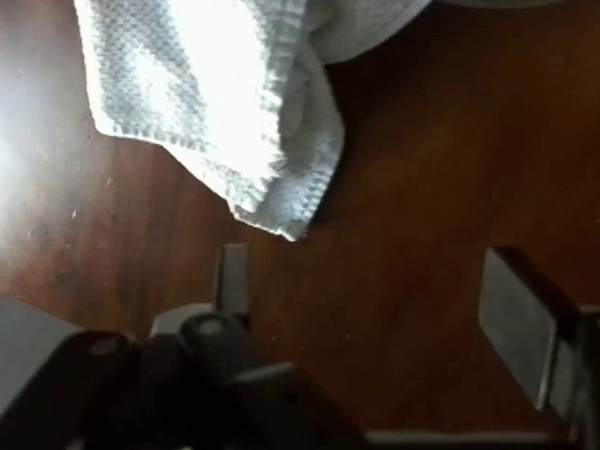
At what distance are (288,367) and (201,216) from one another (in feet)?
1.154

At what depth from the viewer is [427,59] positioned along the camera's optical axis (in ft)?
1.123

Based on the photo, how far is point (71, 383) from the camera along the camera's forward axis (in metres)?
0.103

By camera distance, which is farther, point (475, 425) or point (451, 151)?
point (475, 425)

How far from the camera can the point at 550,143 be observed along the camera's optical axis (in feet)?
1.151

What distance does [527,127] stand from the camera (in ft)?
1.145

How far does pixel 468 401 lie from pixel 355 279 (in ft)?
0.407

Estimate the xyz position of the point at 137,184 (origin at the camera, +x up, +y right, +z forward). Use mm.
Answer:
(28, -111, 450)

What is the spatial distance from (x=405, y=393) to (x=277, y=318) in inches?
4.21

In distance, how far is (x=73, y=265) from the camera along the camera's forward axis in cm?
52.3

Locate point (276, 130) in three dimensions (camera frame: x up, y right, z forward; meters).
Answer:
(0.046, -0.012, 0.328)

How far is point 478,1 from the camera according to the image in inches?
12.39

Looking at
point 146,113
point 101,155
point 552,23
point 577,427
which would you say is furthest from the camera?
point 101,155

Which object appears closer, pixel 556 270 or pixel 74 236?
pixel 556 270

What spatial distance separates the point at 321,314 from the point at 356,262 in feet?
0.191

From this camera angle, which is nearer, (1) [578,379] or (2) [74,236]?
(1) [578,379]

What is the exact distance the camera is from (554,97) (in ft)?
1.103

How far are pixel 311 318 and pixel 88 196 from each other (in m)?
0.181

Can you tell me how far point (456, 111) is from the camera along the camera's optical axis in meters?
0.355

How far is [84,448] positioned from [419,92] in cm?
29.5

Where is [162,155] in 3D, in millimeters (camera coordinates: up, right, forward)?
(45, -89, 428)

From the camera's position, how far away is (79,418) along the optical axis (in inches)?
3.76

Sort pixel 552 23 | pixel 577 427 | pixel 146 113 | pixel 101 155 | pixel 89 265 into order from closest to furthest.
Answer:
pixel 577 427, pixel 552 23, pixel 146 113, pixel 101 155, pixel 89 265
